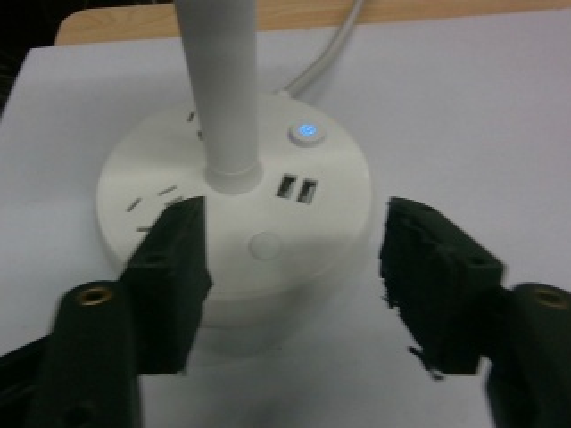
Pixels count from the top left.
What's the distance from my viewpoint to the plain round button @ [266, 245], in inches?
~5.7 in.
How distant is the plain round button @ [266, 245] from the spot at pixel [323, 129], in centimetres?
~6.6 cm.
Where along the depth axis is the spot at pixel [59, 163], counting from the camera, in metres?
~0.205 m.
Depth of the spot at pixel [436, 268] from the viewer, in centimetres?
~8.2 cm.
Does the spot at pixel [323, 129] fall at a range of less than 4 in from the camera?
No.
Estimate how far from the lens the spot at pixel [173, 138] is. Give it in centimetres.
~17.7 cm.
